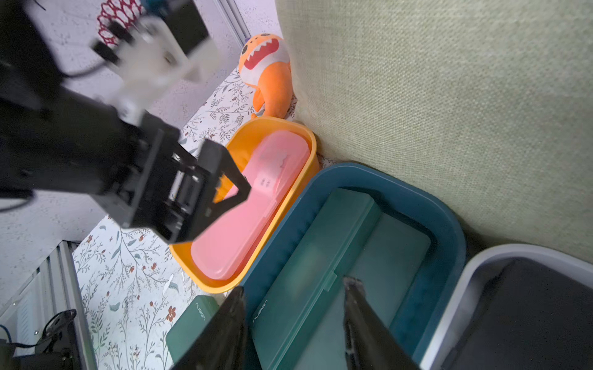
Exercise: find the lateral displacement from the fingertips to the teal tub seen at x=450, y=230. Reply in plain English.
Maybe 5.6 inches right.
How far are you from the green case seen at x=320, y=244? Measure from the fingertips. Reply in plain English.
My estimate: 5.9 inches.
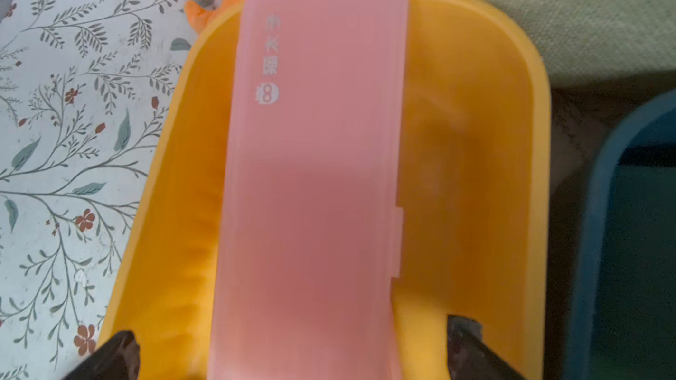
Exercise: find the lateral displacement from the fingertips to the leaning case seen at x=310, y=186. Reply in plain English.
Maybe 0.3 inches right.
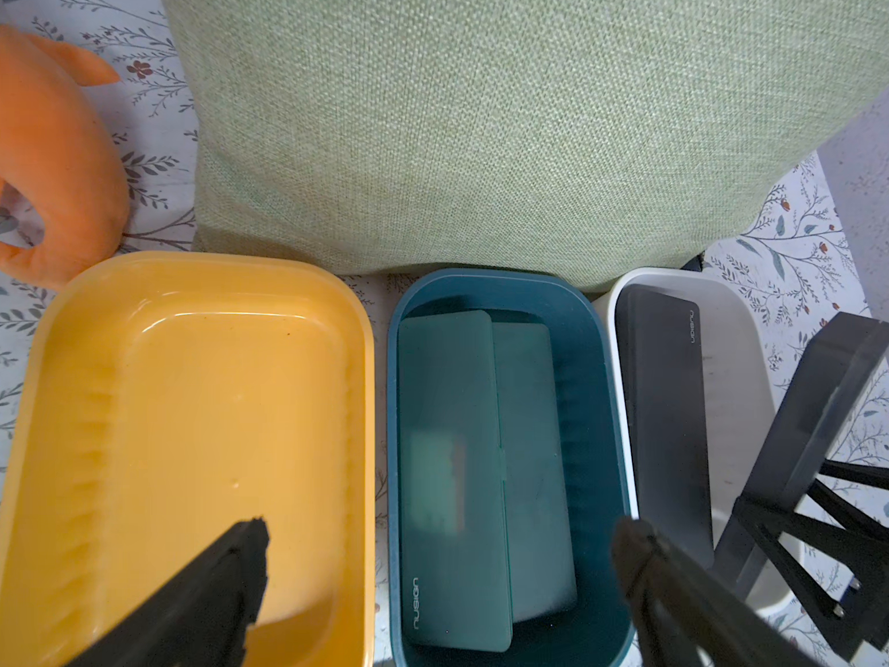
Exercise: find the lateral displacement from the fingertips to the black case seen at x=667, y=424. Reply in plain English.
Maybe 6.6 inches right.
